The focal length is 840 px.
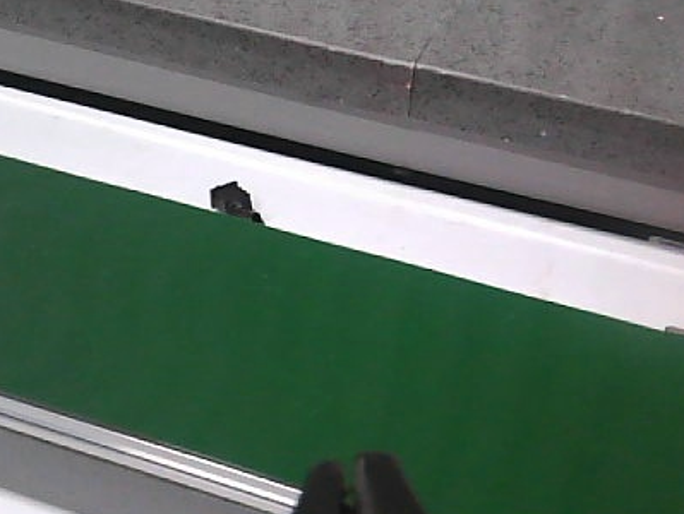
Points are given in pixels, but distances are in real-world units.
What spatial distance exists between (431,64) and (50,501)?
0.34m

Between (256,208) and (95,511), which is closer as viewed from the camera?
(95,511)

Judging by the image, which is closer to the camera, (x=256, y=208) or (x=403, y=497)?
(x=403, y=497)

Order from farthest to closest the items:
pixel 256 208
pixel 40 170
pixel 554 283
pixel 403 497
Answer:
pixel 256 208, pixel 554 283, pixel 40 170, pixel 403 497

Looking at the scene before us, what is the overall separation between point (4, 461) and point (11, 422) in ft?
0.11

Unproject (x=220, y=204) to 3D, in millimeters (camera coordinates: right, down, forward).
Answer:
(-81, -35, 561)

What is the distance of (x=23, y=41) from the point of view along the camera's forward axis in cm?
64.5

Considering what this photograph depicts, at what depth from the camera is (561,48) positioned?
1.901ft

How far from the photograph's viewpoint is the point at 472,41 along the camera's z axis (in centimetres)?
57.8

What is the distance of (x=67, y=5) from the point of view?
1.976 feet

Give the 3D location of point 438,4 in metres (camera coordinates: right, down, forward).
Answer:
(0.069, -0.182, 0.620)

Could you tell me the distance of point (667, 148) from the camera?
523 millimetres

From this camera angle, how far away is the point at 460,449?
33.9 centimetres

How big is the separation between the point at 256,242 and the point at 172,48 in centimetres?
22.7

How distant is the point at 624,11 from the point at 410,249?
10.05 inches

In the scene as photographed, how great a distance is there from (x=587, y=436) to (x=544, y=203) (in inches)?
10.69

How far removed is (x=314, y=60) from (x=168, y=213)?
177 millimetres

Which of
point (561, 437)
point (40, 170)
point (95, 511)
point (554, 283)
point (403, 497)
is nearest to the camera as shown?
point (403, 497)

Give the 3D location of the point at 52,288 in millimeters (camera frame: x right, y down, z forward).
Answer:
(-134, 15, 393)

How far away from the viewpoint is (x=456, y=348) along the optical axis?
0.38 m

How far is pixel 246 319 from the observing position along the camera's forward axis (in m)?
0.39

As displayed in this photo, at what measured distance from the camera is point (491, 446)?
0.34 metres

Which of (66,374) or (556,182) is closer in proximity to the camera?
(66,374)
